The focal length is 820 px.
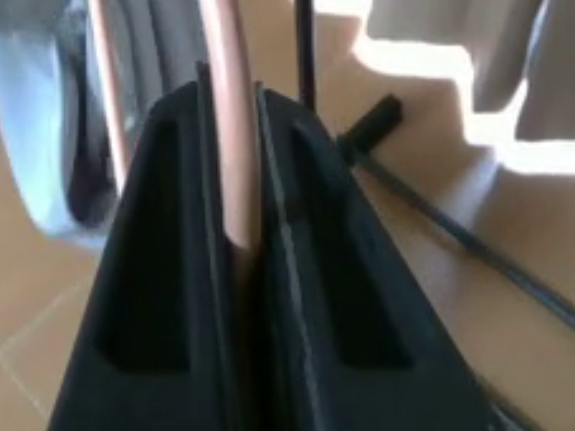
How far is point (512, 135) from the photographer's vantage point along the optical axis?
121.6 cm

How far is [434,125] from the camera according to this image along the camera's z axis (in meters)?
1.243

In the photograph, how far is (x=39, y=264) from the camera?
129.5 centimetres

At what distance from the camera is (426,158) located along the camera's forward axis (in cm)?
122.3

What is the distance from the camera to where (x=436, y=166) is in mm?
1216

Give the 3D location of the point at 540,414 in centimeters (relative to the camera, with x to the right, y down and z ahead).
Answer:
(29.6, 23.5, 105.5)

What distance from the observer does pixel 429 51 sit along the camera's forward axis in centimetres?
123.2

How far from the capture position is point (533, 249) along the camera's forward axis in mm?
1144

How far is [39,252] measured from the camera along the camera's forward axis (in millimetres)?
1308

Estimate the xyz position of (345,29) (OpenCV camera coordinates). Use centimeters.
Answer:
(9.0, -29.8, 132.5)

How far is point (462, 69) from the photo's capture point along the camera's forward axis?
121.2 centimetres

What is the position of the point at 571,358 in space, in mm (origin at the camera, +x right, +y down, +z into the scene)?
(339, 172, 1077)
